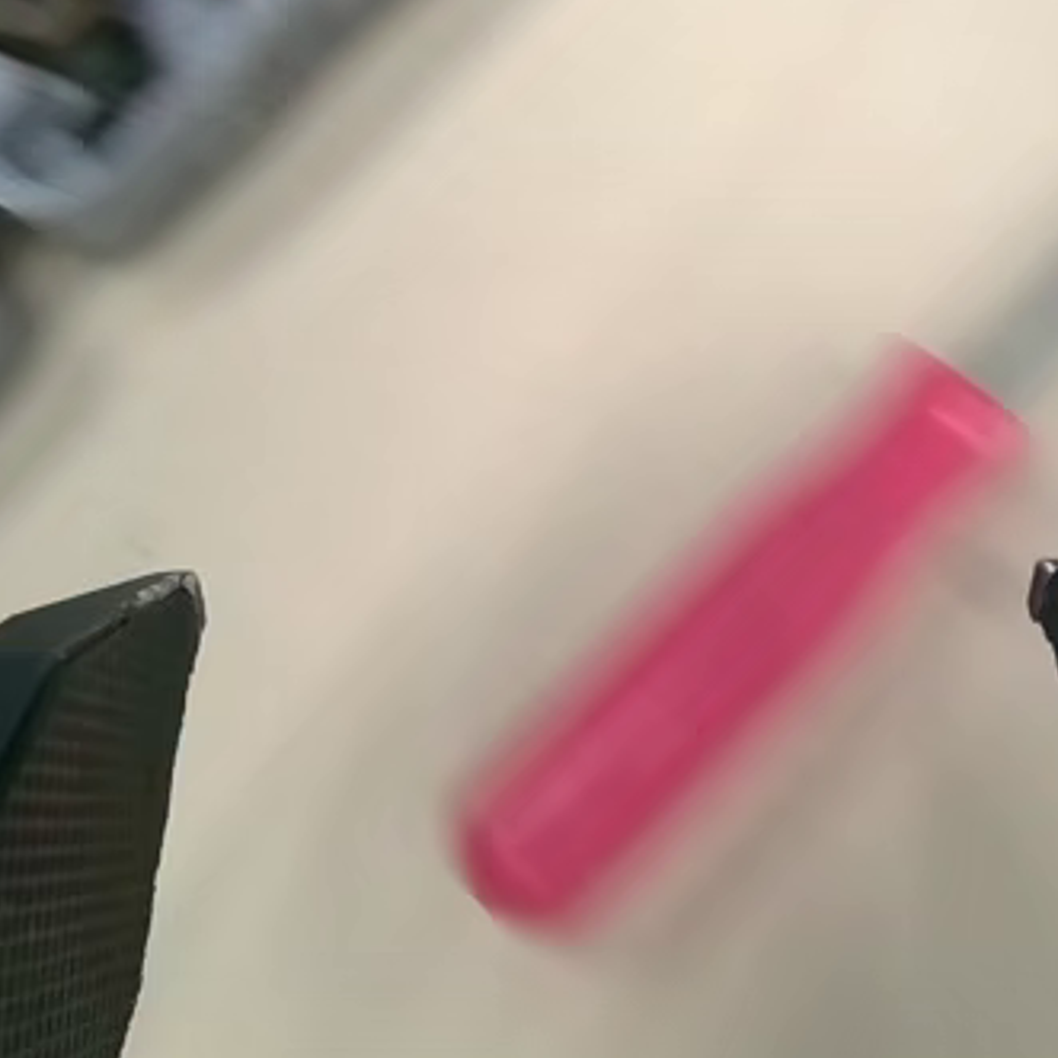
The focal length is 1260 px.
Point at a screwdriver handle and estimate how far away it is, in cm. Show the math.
Pixel: (653, 723)
Opposite edges: (481, 896), (982, 394)
Size in the image = √((982 - 481)² + (896 - 394)²) = 709 px
Actual size ≈ 8.5 cm
Depth = focal length × actual size / size in the image = 1260 × 8.5 / 709 = 15.1 cm
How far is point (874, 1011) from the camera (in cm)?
13.4
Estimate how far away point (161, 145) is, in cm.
20.3
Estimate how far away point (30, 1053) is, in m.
0.07
